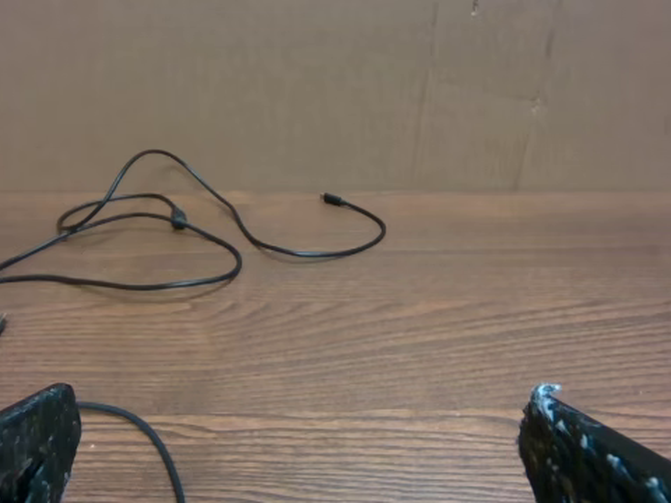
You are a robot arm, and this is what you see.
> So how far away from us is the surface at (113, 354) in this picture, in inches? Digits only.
13.2
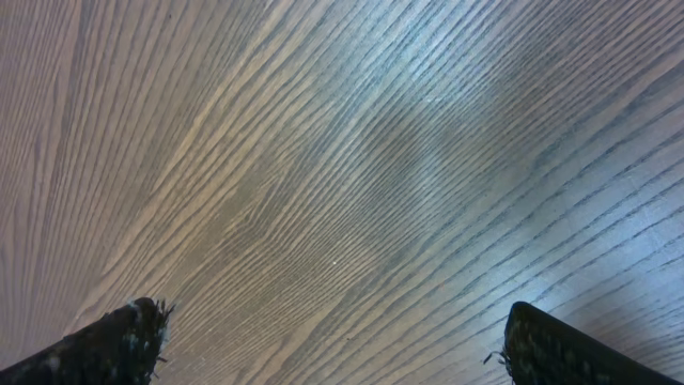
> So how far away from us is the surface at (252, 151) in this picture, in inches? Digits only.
9.4
